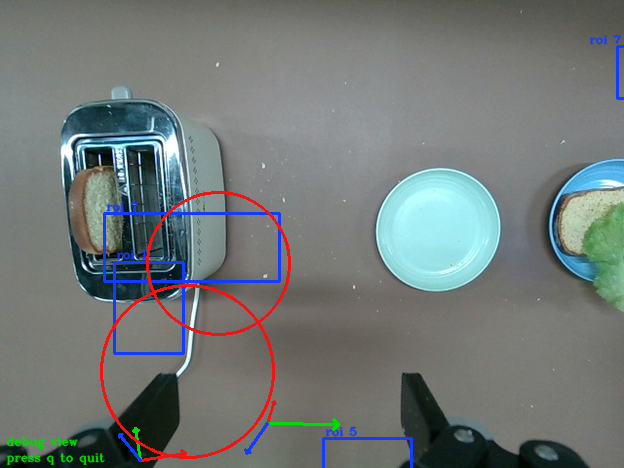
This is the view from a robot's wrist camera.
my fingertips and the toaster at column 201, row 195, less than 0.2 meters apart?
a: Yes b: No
b
